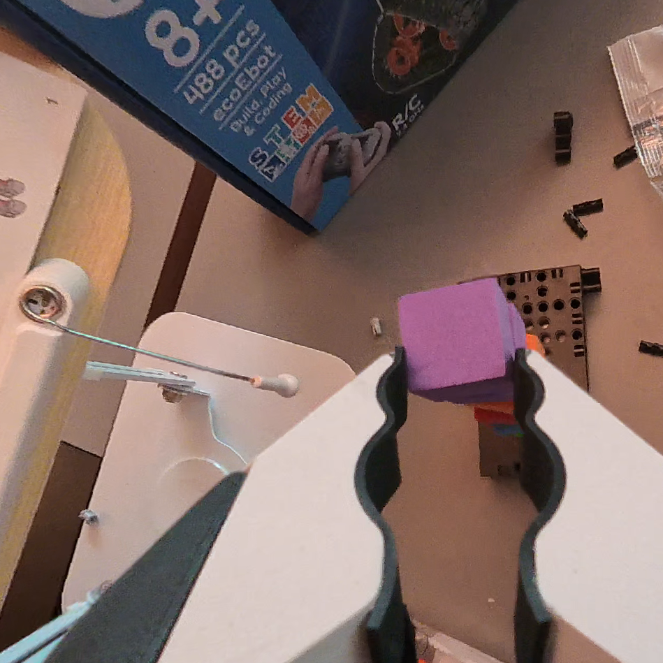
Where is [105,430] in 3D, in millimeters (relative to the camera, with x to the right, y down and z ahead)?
(-144, 73, 421)

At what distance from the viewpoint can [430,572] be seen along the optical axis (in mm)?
292

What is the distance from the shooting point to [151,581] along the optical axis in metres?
0.078

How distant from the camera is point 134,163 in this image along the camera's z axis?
18.12 inches

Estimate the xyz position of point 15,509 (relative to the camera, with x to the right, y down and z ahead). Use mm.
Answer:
(-98, 61, 204)

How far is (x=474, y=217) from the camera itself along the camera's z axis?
1.078 feet

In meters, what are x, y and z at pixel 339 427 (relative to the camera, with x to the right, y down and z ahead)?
(0.003, 0.019, 0.105)

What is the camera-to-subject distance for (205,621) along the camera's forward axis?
70 mm

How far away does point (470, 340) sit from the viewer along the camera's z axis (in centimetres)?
13.3

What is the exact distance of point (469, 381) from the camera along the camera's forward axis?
0.430 feet

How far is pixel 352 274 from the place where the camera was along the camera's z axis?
1.176 feet

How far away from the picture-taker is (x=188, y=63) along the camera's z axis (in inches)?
9.62
